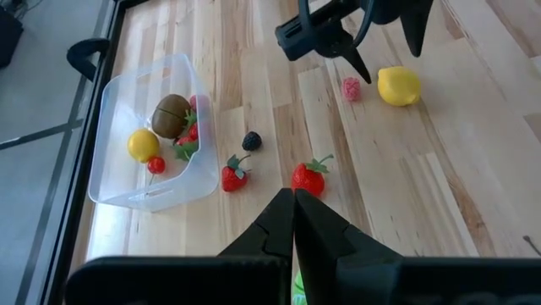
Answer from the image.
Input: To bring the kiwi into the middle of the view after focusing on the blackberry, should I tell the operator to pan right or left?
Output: left
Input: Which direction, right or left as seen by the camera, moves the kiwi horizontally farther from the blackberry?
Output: left
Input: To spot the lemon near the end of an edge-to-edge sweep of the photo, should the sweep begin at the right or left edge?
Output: right
